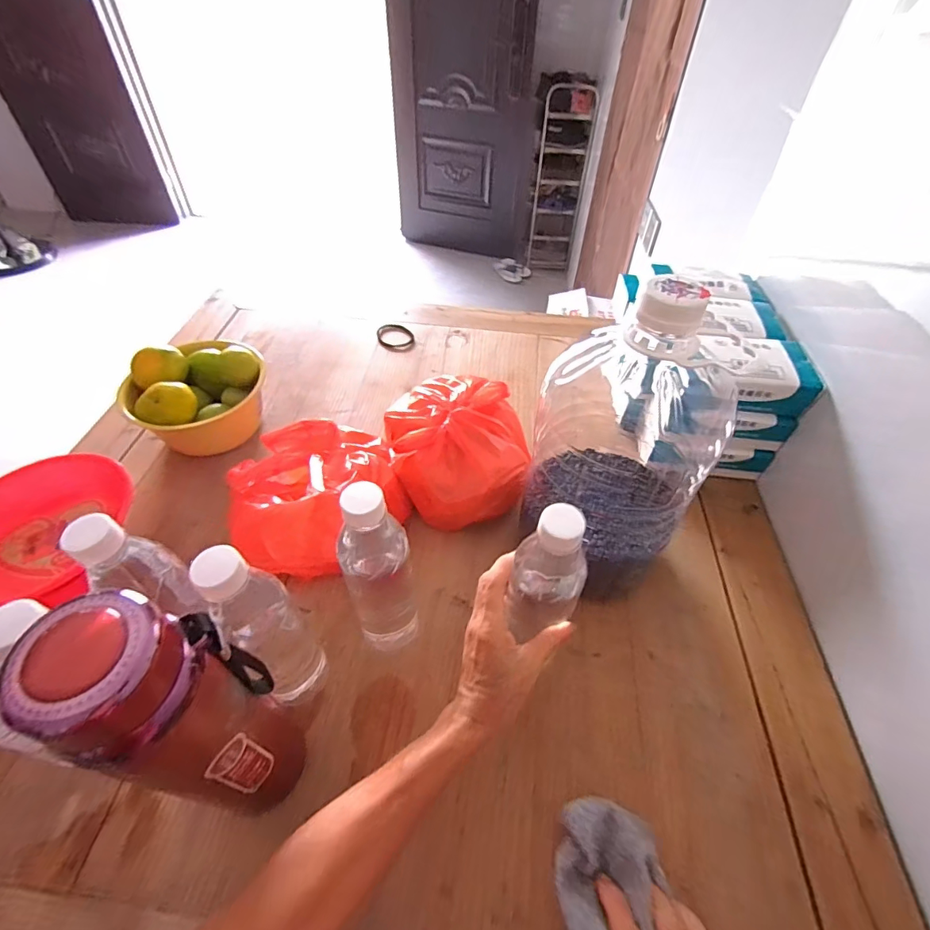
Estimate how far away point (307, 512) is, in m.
0.54
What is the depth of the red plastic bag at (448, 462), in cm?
61.9
